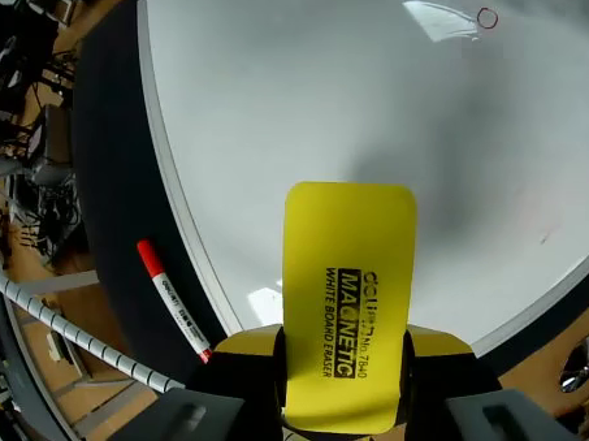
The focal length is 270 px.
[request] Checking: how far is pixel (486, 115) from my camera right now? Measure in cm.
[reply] 17.2 cm
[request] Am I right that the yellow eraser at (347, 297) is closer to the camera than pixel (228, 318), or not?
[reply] Yep
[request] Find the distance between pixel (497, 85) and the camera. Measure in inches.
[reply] 6.6 in
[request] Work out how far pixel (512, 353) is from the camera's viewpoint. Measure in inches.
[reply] 6.7 in
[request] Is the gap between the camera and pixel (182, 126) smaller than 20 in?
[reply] Yep
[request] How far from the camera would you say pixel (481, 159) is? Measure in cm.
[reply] 17.4 cm
